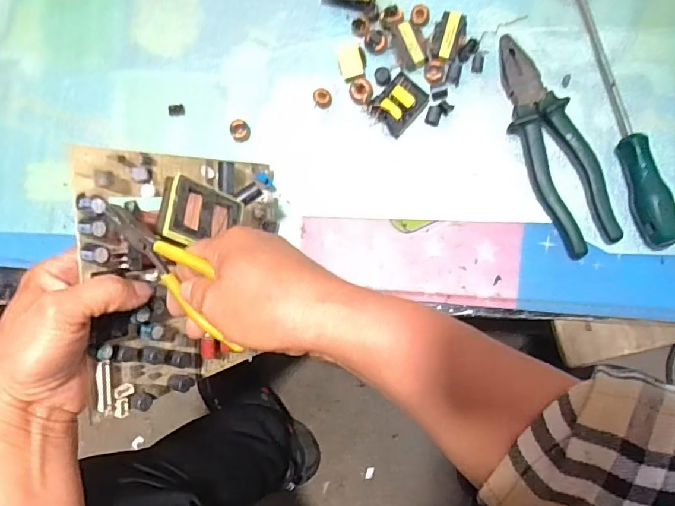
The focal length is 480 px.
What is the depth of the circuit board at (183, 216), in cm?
37.8
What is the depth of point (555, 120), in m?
0.407
